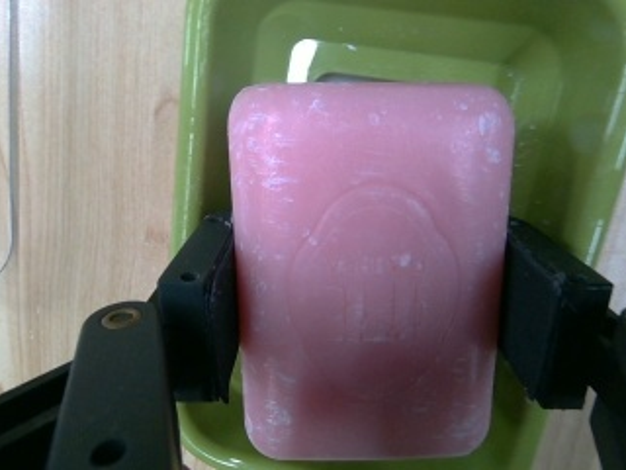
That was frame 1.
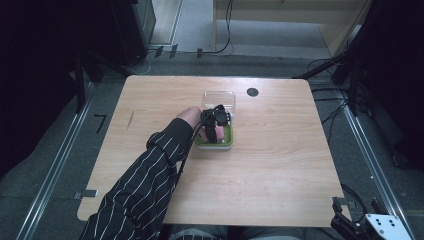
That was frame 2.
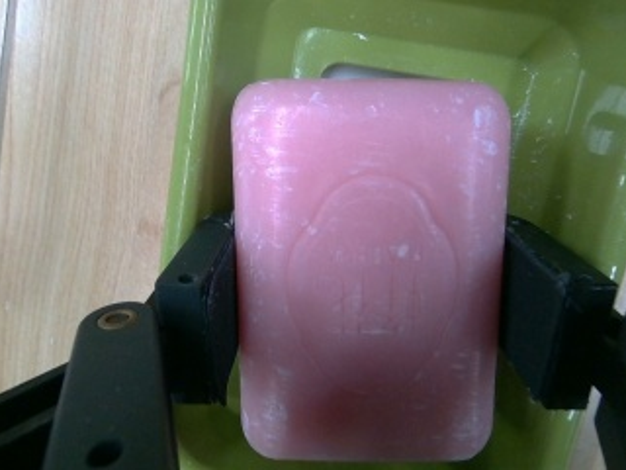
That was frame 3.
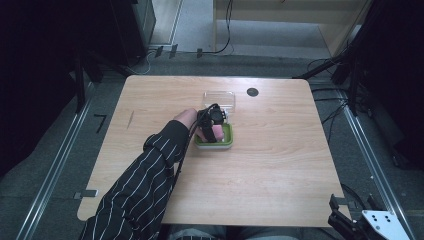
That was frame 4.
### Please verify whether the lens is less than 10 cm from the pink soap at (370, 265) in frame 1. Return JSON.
{"value": true}

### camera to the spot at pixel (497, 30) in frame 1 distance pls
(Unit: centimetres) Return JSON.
{"value_cm": 10.6}

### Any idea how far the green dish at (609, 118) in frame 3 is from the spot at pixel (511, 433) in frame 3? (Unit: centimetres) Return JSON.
{"value_cm": 6.8}

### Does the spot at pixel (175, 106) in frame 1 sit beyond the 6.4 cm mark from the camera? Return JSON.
{"value": true}

